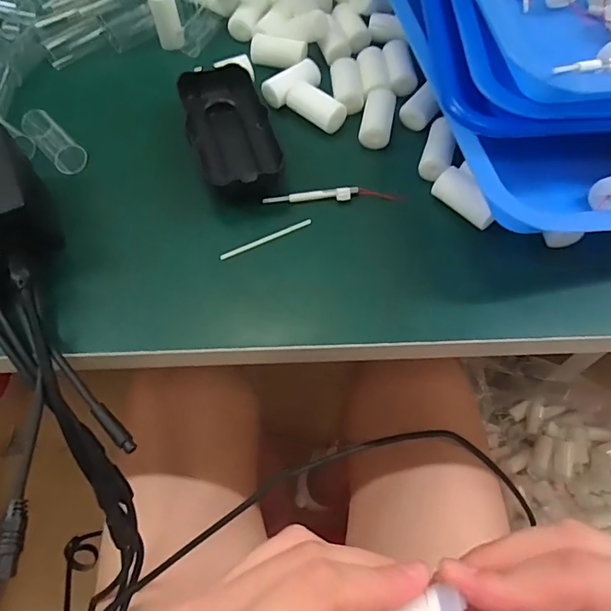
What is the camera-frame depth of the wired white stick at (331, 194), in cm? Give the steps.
Edge pixels: (262, 202), (400, 196)
Actual size across the view ≈ 8.8 cm
Size in pixels = sqrt((400 - 262)^2 + (202 - 196)^2) = 138 px
Focal length ≈ 490 px
Distance from the camera = focal length * actual size / size in pixels = 490 * 8.8 / 138 = 31.2 cm
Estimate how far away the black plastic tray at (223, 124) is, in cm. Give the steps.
Edge pixels: (208, 69), (254, 200)
Actual size across the view ≈ 9.3 cm
Size in pixels = sqrt((254 - 208)^2 + (200 - 69)^2) = 139 px
Distance from the camera = focal length * actual size / size in pixels = 490 * 9.3 / 139 = 32.8 cm
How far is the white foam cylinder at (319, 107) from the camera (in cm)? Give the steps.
Edge pixels: (289, 88), (343, 124)
Actual size across the view ≈ 4.5 cm
Size in pixels = sqrt((343 - 289)^2 + (124 - 88)^2) = 65 px
Distance from the camera = focal length * actual size / size in pixels = 490 * 4.5 / 65 = 33.9 cm
